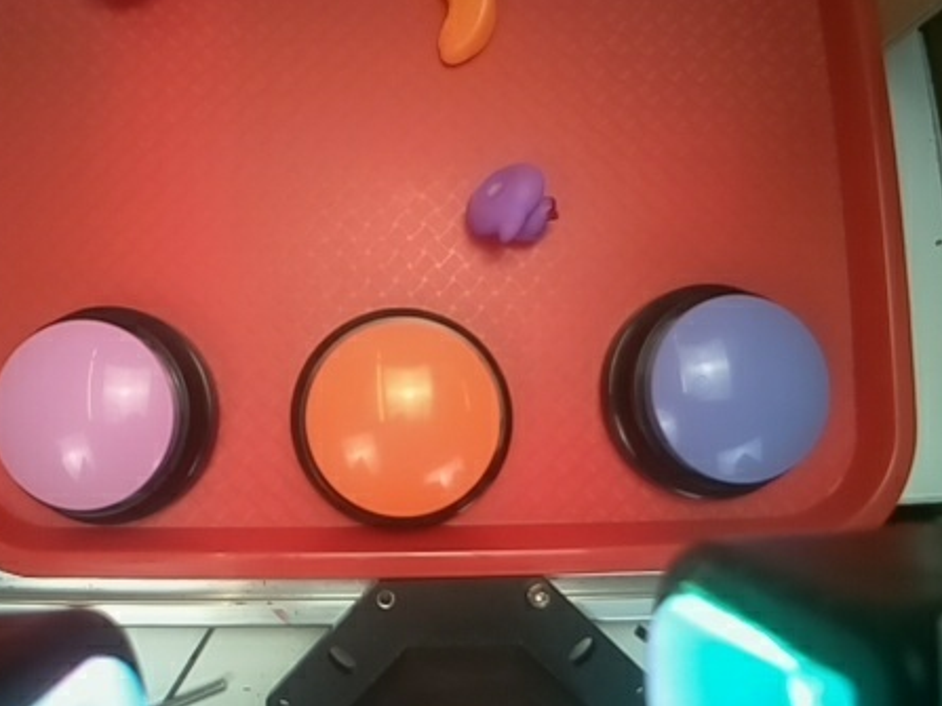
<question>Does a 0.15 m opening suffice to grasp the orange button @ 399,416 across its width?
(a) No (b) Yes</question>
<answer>(b) Yes</answer>
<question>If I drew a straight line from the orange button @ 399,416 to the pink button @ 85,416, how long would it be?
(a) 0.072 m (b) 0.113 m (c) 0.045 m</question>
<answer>(b) 0.113 m</answer>
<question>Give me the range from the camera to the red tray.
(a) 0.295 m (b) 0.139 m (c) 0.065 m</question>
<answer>(a) 0.295 m</answer>
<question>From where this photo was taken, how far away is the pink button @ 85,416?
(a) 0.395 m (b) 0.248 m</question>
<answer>(b) 0.248 m</answer>
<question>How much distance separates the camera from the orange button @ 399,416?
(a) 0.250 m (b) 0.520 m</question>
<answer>(a) 0.250 m</answer>
